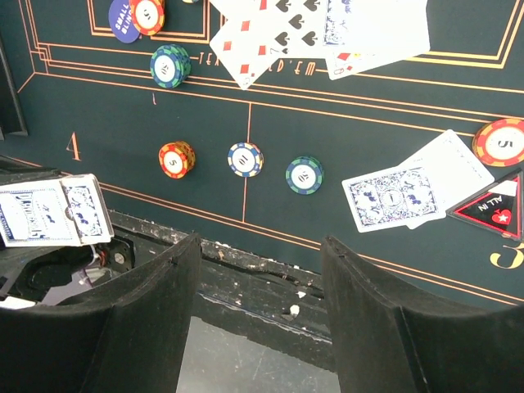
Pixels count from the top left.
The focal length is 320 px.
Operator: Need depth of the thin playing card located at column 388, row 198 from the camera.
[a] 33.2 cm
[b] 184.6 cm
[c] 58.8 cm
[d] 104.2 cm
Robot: [a]
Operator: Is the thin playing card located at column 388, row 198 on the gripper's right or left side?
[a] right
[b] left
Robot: [a]
